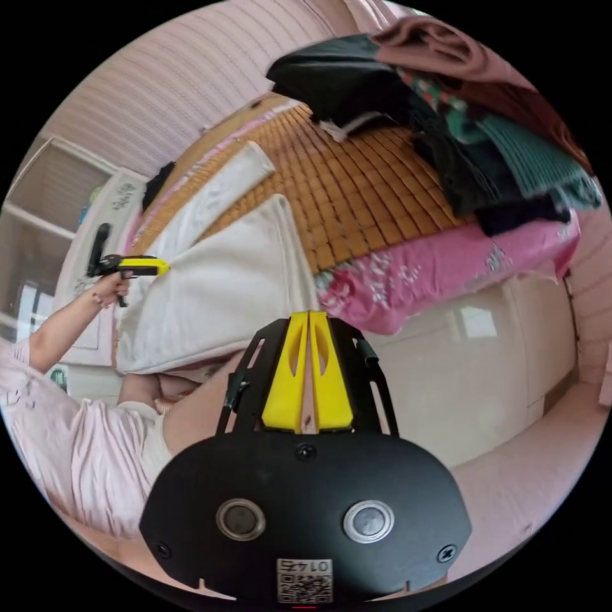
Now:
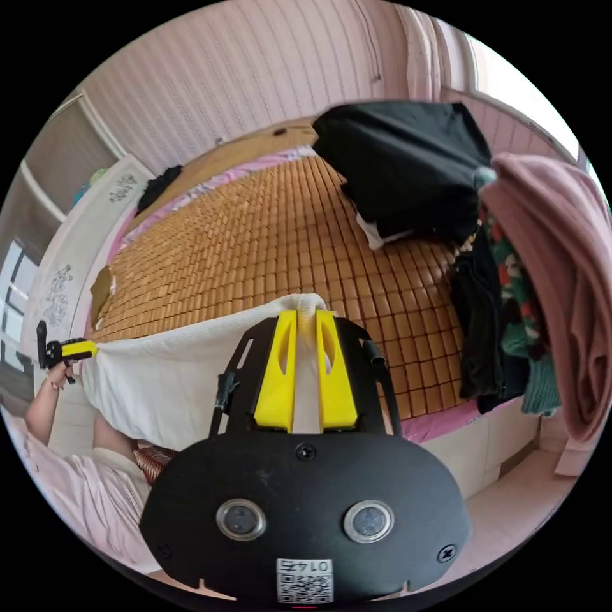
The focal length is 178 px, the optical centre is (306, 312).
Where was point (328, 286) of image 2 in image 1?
[305, 173]
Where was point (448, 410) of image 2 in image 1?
[447, 232]
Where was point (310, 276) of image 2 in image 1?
[290, 173]
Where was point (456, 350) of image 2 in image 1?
[435, 184]
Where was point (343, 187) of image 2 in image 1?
[311, 117]
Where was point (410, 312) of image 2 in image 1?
[380, 168]
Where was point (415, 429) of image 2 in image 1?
[416, 258]
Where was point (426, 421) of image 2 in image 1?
[425, 245]
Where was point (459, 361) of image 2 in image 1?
[441, 191]
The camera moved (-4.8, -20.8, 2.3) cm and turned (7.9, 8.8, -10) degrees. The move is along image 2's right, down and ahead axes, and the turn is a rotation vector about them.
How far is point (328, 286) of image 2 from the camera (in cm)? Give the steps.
In image 1: (305, 173)
Lens distortion: too large to triangulate
Depth by eye ≈ 34.1 cm
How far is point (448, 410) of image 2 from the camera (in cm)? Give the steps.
In image 1: (447, 232)
Lens distortion: too large to triangulate
Depth by eye ≈ 21.2 cm
